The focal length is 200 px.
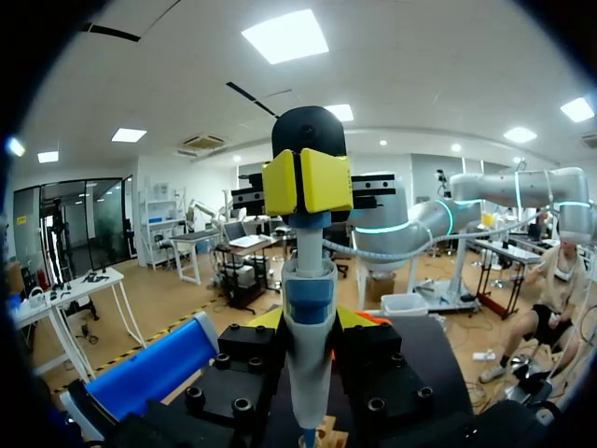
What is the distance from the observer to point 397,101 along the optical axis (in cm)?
210.7

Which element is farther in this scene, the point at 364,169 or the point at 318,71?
the point at 364,169

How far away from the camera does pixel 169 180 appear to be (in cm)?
393.2

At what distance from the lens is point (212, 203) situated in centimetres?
533.1

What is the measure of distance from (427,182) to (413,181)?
41.7 cm

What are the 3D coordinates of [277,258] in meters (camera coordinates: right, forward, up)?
(-0.627, 4.058, -0.520)

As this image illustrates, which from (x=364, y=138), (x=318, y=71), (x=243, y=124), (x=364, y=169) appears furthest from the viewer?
(x=364, y=169)

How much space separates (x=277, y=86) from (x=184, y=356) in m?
2.578

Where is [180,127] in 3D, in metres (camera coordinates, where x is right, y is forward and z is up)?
(-2.166, 2.502, 1.798)

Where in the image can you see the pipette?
[308,309]

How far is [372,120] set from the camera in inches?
116.90

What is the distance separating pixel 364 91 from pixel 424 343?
2.644 m

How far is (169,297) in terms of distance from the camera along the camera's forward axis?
86.90 inches

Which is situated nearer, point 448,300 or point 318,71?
point 318,71

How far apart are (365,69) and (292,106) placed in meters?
1.301

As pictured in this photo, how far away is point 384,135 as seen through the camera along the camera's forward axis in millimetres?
3482

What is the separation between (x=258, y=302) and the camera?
2283 millimetres

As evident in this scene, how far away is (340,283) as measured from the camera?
280.1 cm
